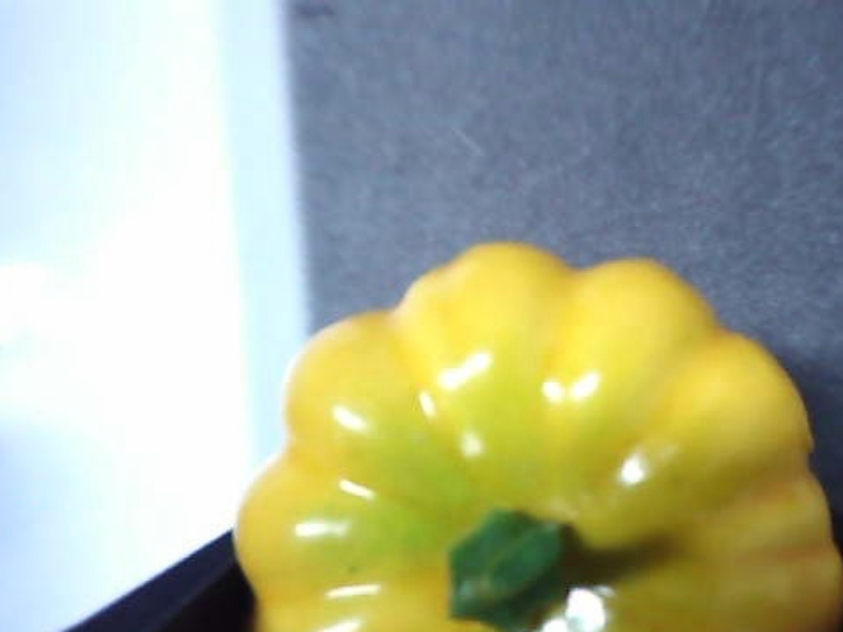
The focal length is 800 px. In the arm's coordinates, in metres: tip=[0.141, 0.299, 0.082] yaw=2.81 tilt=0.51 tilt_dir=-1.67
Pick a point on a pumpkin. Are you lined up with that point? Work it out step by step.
Pumpkin: pixel (541, 500)
Spot straight below the gripper: (542, 529)
Gap right in the image ≈ 0.003 m
Gap up in the image ≈ 0.007 m
Image right, in the arm's axes = (cos(yaw), sin(yaw)) = (cos(2.81), sin(2.81)) = (-0.946, 0.326)
Image up, in the arm's axes = (-sin(yaw), cos(yaw)) = (-0.326, -0.946)
Move = gap right × image right + gap up × image up = 0.003 × (-0.946, 0.326) + 0.007 × (-0.326, -0.946) = (-0.005, -0.006) m
Target = tip + move = (0.141, 0.299) + (-0.005, -0.006) = (0.136, 0.293) m
Distance to move = √((-0.005)² + (-0.006)²) = 0.008 m
Lined up (within 0.02 m)? 0.008 < 0.02, so yes
